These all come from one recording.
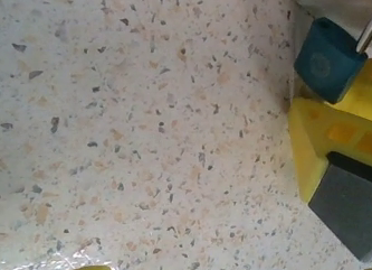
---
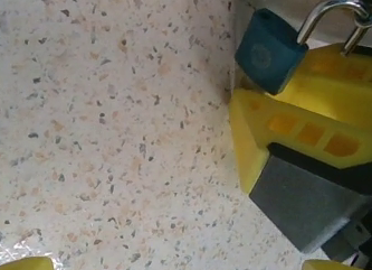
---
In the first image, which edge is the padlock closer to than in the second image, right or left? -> right
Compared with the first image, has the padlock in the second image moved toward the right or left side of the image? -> left
